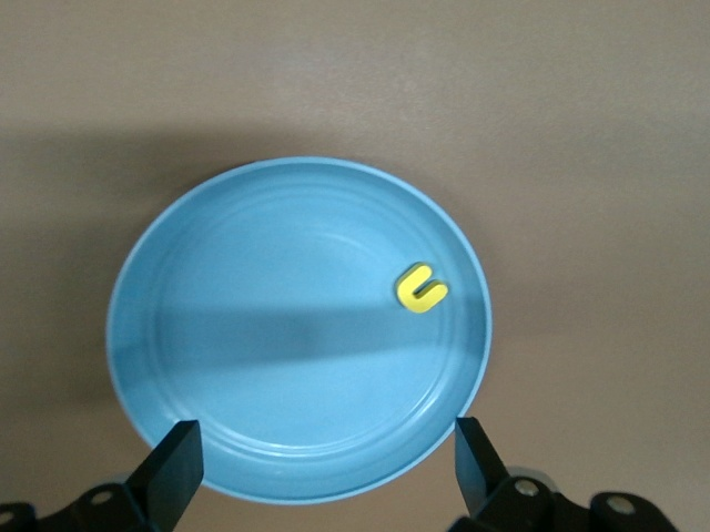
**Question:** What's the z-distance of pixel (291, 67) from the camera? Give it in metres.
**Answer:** 0.207 metres

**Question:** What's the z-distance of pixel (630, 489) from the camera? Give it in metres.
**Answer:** 0.316 metres

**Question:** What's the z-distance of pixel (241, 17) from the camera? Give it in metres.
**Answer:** 0.197 metres

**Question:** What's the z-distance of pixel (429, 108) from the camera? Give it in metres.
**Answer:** 0.221 metres

